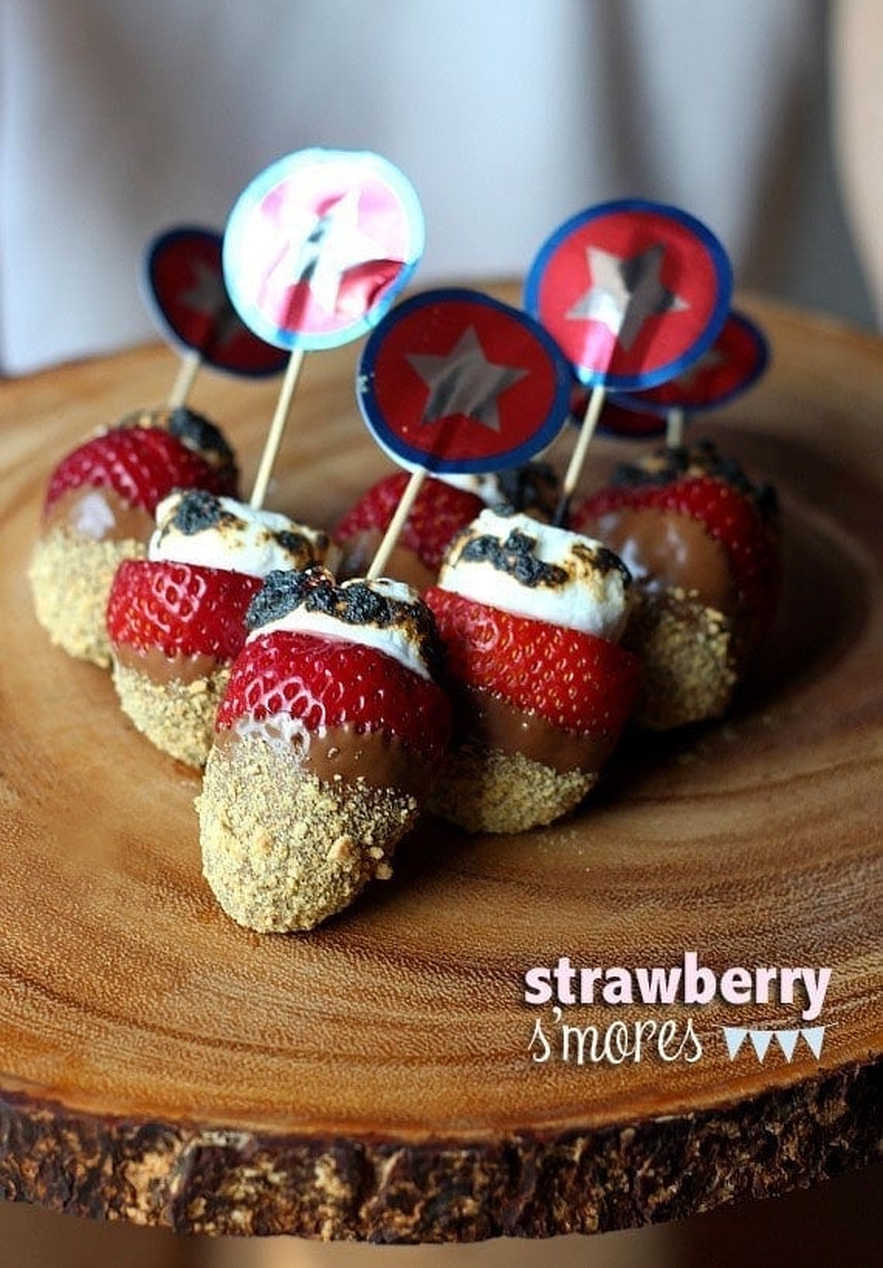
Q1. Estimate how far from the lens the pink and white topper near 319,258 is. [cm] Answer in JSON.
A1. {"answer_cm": 43.8}

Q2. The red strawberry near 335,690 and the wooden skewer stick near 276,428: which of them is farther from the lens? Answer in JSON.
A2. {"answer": "wooden skewer stick"}

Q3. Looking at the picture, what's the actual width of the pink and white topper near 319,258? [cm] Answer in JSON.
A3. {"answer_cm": 3.2}

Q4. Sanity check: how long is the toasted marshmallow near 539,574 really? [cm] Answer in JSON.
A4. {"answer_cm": 3.1}

